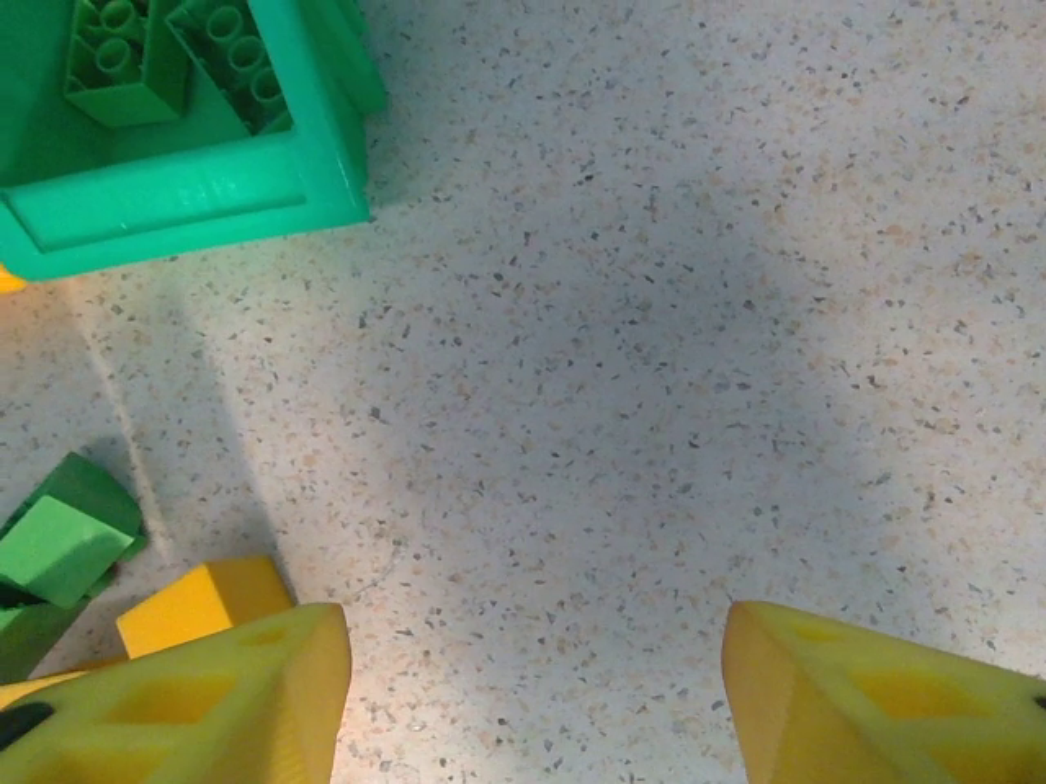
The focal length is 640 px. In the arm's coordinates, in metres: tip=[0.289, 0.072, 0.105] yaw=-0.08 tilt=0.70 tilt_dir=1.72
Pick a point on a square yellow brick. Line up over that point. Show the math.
Square yellow brick: pixel (223, 595)
Where the gripper would land: (595, 587)
Gap right in the picture ~ -0.098 m
Gap up in the picture ~ -0.001 m
Picture right, in the arm's axes = (cos(yaw), sin(yaw)) = (cos(-0.08), sin(-0.08)) = (0.997, -0.080)
Picture up, in the arm's axes = (-sin(yaw), cos(yaw)) = (0.080, 0.997)
Move = gap right * picture right + gap up * picture up = -0.098 * (0.997, -0.080) + (-0.001) * (0.080, 0.997) = (-0.098, 0.007) m
Target = tip + move = (0.289, 0.072) + (-0.098, 0.007) = (0.191, 0.079) m
Distance to move = sqrt((-0.098)**2 + 0.007**2) = 0.098 m
Lined up before moving (within 0.02 m)? 0.098 >= 0.02, so no
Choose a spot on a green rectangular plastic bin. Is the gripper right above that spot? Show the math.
Green rectangular plastic bin: pixel (95, 196)
Where the gripper would land: (595, 587)
Gap right in the picture ~ -0.140 m
Gap up in the picture ~ 0.114 m
Picture right, in the arm's axes = (cos(yaw), sin(yaw)) = (cos(-0.08), sin(-0.08)) = (0.997, -0.080)
Picture up, in the arm's axes = (-sin(yaw), cos(yaw)) = (0.080, 0.997)
Move = gap right * picture right + gap up * picture up = -0.140 * (0.997, -0.080) + 0.114 * (0.080, 0.997) = (-0.130, 0.125) m
Target = tip + move = (0.289, 0.072) + (-0.130, 0.125) = (0.159, 0.197) m
Distance to move = sqrt((-0.130)**2 + 0.125**2) = 0.180 m
Lined up (within 0.02 m)? 0.180 >= 0.02, so no
